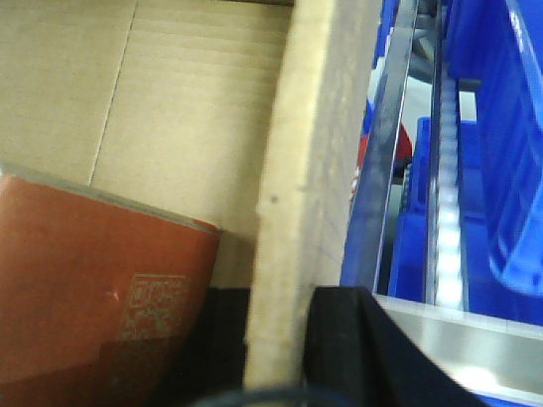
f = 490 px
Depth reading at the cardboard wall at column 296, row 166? roughly 7.6 centimeters
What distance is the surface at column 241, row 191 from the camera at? roughly 26.9 centimeters
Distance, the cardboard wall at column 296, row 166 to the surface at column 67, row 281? roughly 6.5 centimeters
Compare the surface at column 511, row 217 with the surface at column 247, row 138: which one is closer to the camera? the surface at column 247, row 138
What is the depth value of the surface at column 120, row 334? roughly 13.5 centimeters
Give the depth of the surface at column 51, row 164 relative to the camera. roughly 29.4 centimeters
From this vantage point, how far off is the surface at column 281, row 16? roughly 29.2 centimeters
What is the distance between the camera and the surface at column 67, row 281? roughly 11.2 centimeters
